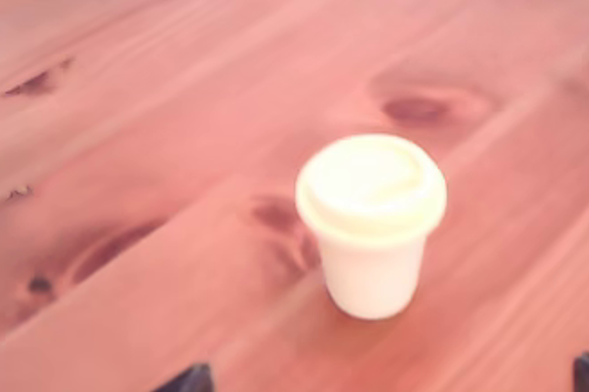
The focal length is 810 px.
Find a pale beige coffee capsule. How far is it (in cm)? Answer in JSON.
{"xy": [370, 193], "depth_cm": 19.3}
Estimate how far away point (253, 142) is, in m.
0.272
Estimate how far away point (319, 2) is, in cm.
33.3
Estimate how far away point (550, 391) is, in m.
0.204
